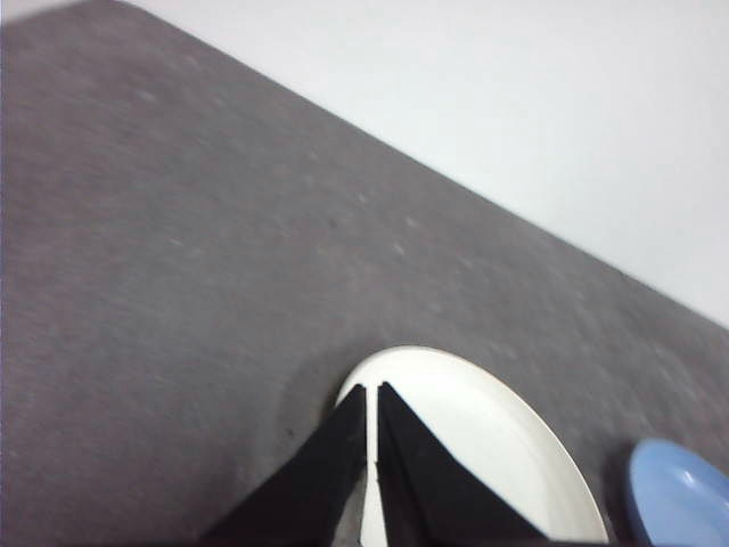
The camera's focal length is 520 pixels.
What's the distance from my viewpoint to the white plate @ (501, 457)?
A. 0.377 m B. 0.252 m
A. 0.377 m
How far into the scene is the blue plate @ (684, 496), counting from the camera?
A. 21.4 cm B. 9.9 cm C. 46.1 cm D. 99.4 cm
C. 46.1 cm
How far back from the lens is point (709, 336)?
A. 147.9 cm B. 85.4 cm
B. 85.4 cm
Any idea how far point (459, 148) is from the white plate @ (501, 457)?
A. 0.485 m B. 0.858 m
A. 0.485 m
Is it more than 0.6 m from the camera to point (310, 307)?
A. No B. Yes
A. No
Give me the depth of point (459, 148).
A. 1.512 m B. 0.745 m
B. 0.745 m
